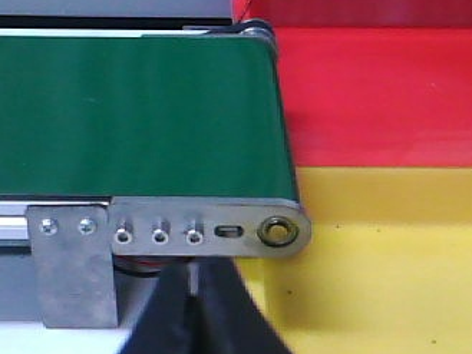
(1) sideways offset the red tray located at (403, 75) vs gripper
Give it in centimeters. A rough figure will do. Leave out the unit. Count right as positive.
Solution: 15
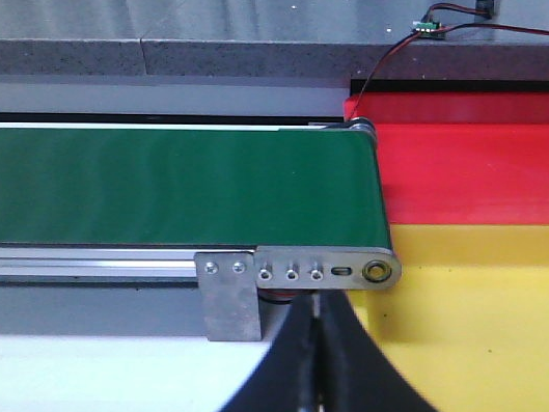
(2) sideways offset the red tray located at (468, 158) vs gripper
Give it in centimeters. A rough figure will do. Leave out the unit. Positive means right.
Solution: 15
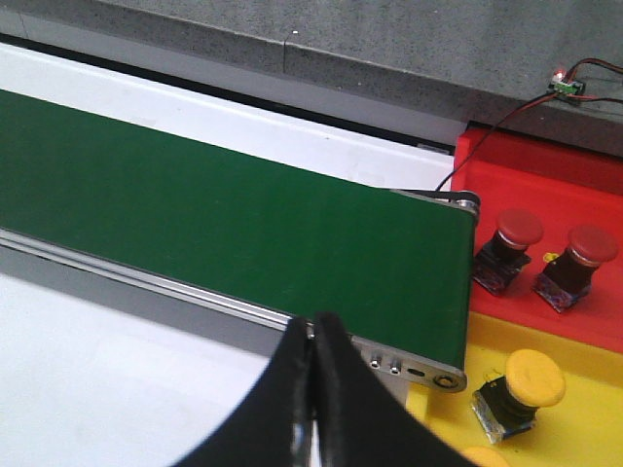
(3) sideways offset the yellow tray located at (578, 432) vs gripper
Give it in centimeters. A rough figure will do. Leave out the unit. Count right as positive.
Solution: 20
